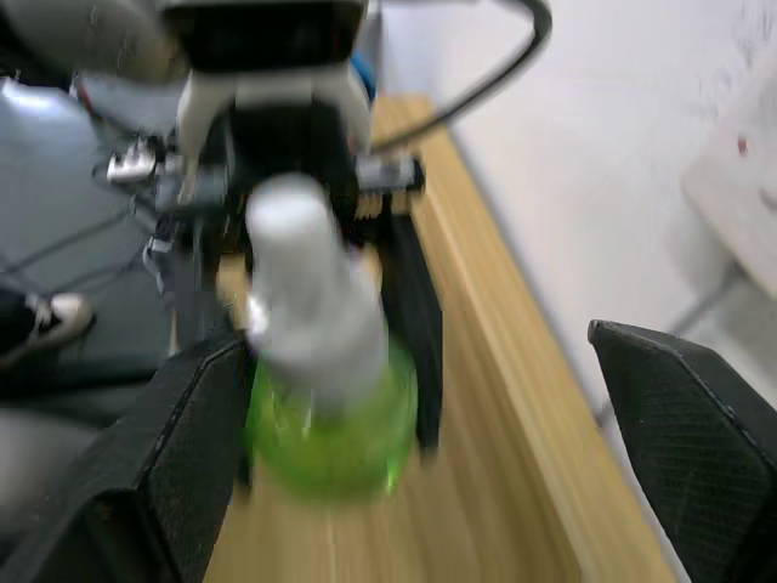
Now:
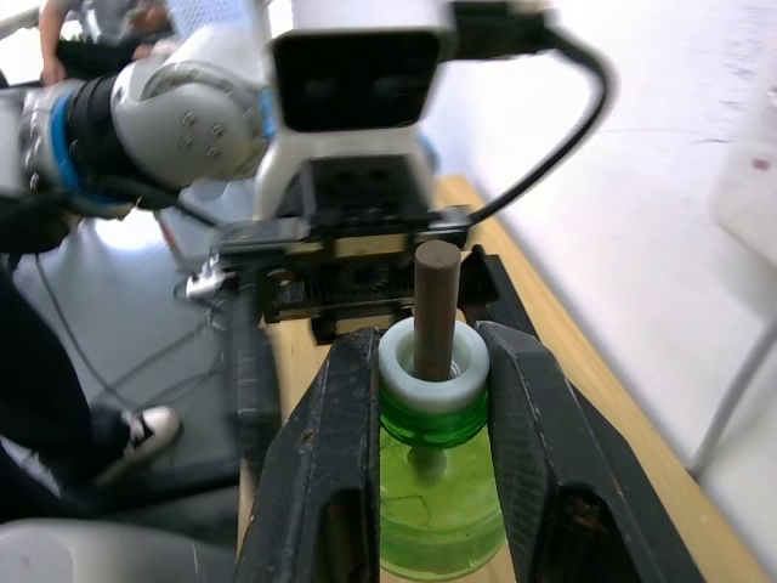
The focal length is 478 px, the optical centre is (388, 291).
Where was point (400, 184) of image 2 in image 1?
moved
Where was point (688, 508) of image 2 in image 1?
[590, 451]
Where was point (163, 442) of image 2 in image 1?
[72, 332]
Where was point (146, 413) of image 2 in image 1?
[54, 300]
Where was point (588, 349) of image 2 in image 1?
[525, 295]
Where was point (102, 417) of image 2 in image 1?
[3, 299]
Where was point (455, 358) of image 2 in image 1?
moved
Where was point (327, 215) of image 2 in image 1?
moved
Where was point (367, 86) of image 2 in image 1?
moved
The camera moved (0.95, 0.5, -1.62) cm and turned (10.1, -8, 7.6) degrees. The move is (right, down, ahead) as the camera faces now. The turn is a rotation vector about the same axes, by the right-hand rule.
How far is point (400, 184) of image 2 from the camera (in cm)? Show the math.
Same point in image 1: it moved, so can't triangulate
Estimated depth ≈ 14.8 cm
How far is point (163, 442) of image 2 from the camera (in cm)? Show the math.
Same point in image 1: (72, 332)
Lens distortion: small
With the camera's turn undone = (72, 332) rotated by (-10.1, 8, -7.6) degrees = (164, 448)
Disparity in y = 448 − 442 = 6 px, too small to triangulate
Estimated depth ≈ 99.0 cm
